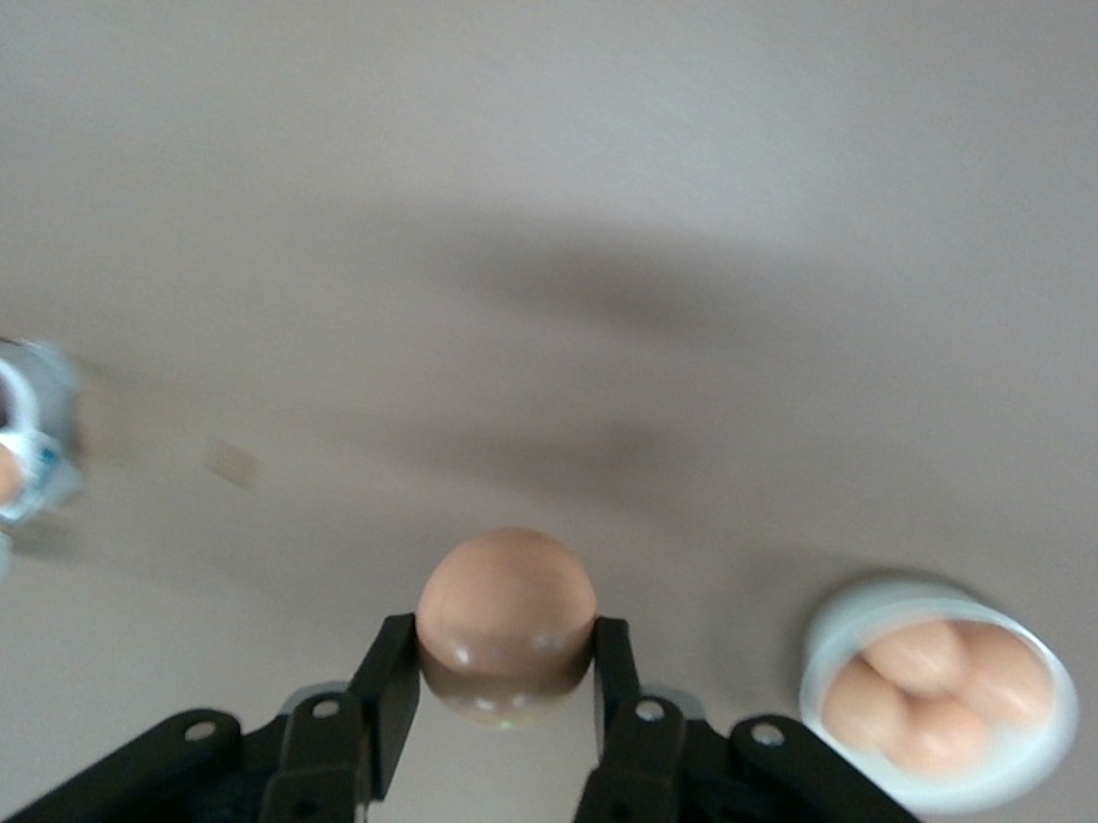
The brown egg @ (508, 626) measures four centimetres across.
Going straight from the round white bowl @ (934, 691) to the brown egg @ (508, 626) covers thirty centimetres.
